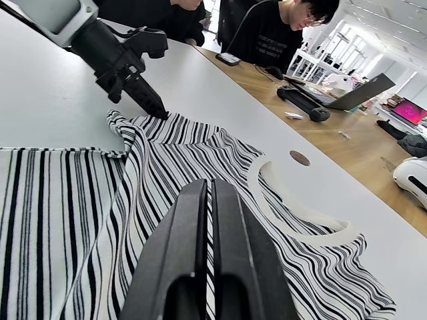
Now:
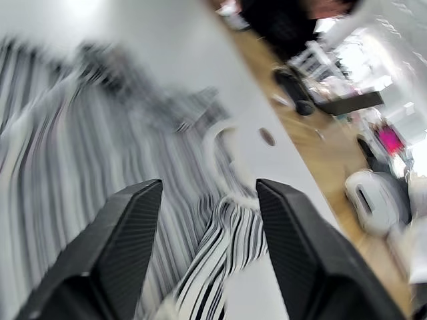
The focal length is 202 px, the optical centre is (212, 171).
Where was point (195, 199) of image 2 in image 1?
hidden
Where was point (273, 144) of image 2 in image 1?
[308, 163]
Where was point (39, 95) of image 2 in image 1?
[101, 199]
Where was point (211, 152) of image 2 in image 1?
[259, 196]
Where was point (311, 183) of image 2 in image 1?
[362, 191]
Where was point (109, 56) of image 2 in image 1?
moved
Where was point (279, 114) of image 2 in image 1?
[298, 129]
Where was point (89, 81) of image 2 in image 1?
moved
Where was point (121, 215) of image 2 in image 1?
on the gripper
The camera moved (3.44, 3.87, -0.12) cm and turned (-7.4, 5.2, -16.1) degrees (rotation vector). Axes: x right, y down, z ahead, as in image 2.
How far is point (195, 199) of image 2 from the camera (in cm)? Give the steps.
In image 1: hidden, so can't triangulate
Depth ≈ 22.7 cm
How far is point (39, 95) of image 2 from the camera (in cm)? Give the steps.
In image 1: (101, 199)
Lens distortion: small
Corrected for the turn = (101, 199) rotated by (7.4, -5.2, 16.1) degrees = (76, 138)
Parallax in y = 138 - 95 = 43 px
Pixels from centre = 138 - 171 = -33 px
Depth = (focal length × move down - pixels from centre × move ahead) / parallax = (202 × 3.87 - (-33) × (-0.12)) / 43 = (781.74 - 3.96) / 43 = 777.78 / 43 = 18.1 cm
